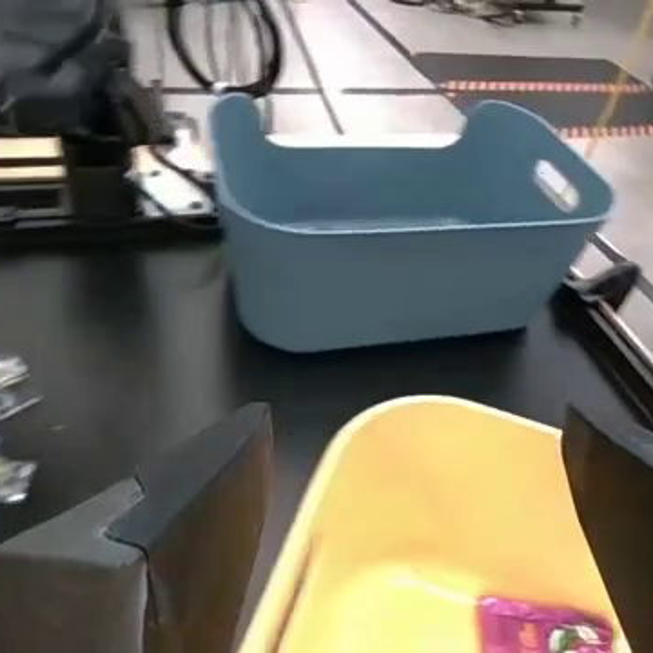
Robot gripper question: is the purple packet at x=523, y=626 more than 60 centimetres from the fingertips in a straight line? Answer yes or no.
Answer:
no
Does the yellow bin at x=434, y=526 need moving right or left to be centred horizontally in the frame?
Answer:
left
